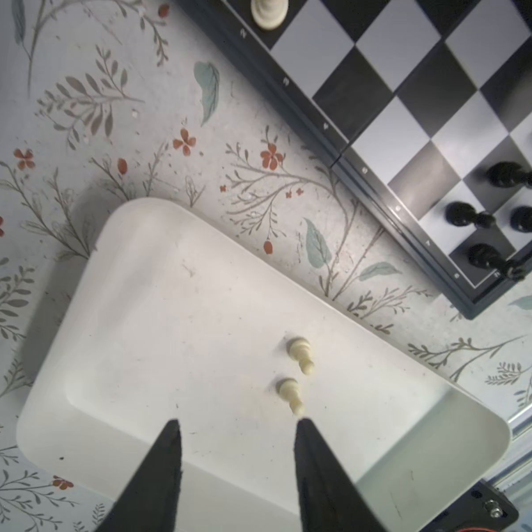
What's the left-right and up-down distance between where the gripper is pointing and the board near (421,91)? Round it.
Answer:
Jog 9cm to the right and 9cm up.
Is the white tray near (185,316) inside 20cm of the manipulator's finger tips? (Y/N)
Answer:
Y.
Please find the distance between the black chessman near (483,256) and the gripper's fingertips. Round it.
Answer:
16cm.
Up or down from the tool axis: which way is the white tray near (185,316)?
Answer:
In gripper coordinates, the vertical direction toward the white tray near (185,316) is down.
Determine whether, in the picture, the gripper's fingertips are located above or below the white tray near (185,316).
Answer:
In the picture, the gripper's fingertips are below the white tray near (185,316).
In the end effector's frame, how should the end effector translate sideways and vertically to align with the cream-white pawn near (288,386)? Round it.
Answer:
It's 4cm to the right and 8cm down in the gripper's frame.
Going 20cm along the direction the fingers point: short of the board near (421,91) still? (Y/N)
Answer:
N.
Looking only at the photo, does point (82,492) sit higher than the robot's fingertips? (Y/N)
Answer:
N.
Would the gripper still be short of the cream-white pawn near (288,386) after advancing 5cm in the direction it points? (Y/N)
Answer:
Y.
